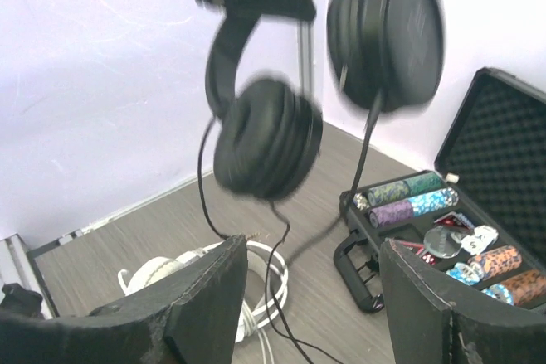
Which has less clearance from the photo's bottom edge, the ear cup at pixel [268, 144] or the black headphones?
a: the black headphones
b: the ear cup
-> b: the ear cup
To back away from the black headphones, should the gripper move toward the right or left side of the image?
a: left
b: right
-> a: left
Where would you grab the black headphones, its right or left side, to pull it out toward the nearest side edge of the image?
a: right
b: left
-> a: right
